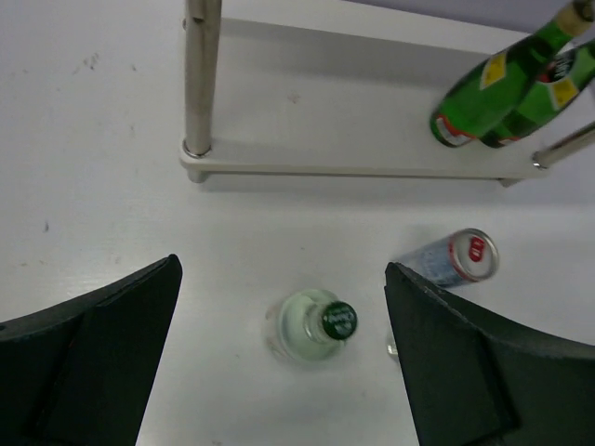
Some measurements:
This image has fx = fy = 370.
* **fingers to the silver leg at 200,75 forward along the gripper's axis (centimetres):** 17
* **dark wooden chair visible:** no
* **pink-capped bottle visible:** no
